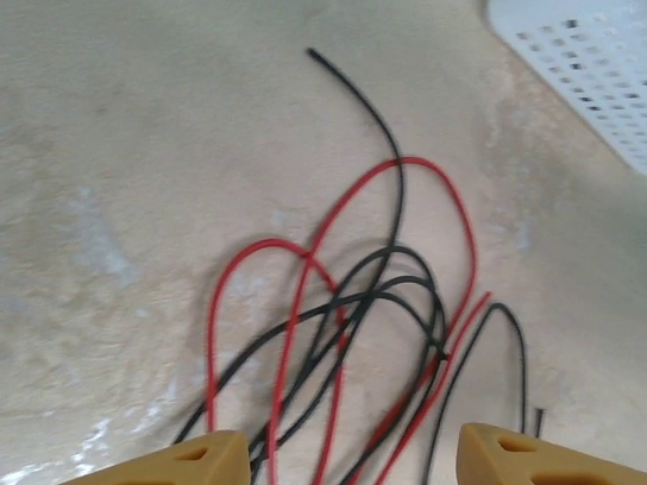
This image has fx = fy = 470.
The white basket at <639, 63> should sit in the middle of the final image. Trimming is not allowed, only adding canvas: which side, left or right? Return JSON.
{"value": "right"}
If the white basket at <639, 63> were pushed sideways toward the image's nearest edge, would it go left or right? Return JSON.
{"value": "right"}
